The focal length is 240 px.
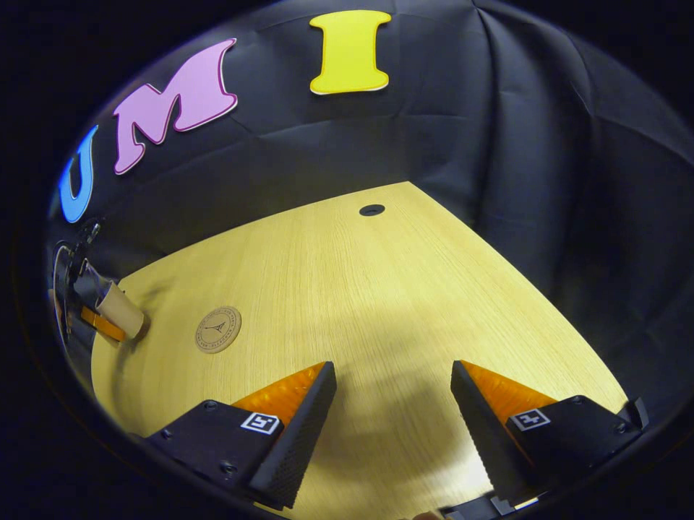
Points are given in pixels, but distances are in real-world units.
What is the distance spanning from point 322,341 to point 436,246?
0.22 m

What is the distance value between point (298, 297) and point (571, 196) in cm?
57.1

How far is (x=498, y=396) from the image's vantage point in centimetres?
7.7

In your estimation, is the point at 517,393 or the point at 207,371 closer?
the point at 517,393

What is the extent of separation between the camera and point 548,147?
0.29m

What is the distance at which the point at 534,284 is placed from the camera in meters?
0.46

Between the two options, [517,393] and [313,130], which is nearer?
[517,393]

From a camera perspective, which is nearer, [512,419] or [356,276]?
[512,419]

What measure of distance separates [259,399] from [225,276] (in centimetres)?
37.1

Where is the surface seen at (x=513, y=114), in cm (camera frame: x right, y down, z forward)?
(34.6, -38.3, 31.7)

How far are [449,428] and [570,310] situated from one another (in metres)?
0.52

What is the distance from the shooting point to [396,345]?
214 mm

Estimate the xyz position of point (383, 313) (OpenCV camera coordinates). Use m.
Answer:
(0.040, 0.068, 0.253)

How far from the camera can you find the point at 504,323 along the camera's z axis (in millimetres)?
191

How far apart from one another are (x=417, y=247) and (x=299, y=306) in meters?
0.20

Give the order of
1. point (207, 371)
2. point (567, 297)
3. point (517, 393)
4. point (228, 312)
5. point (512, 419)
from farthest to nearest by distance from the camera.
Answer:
point (567, 297)
point (228, 312)
point (207, 371)
point (517, 393)
point (512, 419)

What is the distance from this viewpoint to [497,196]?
1.491 ft

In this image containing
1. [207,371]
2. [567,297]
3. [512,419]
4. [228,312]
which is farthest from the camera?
[567,297]

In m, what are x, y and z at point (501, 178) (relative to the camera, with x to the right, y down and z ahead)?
(0.351, -0.224, 0.426)

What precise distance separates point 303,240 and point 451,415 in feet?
1.28

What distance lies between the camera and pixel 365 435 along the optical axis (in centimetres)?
14.3

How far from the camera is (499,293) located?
0.734 ft

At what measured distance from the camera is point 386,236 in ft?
1.25
